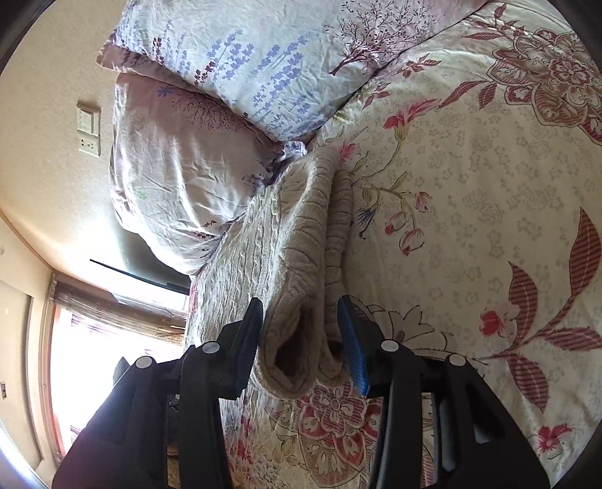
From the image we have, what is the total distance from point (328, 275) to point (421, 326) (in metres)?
0.069

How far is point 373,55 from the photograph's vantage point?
175 millimetres

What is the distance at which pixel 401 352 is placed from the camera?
0.235 feet

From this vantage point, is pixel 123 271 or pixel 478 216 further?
pixel 123 271

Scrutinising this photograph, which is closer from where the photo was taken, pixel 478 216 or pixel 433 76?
pixel 478 216

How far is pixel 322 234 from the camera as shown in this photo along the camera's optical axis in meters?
0.148

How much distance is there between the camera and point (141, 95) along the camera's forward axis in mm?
235

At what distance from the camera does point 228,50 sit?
6.90 inches

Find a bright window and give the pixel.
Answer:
[98, 357]

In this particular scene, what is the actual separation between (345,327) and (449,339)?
5.7 centimetres

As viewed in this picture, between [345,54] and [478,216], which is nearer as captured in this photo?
[478,216]

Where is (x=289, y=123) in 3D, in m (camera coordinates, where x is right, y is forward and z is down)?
(-0.015, 0.268, -0.154)

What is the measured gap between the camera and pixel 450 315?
97mm

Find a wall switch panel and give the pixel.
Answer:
(88, 129)

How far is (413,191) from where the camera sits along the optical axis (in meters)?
0.142

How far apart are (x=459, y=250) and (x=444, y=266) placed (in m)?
0.012

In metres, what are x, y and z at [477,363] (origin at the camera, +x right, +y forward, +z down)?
(0.083, 0.074, 0.056)

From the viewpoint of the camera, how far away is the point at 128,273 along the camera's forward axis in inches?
32.67

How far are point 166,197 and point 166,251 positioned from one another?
0.196 m
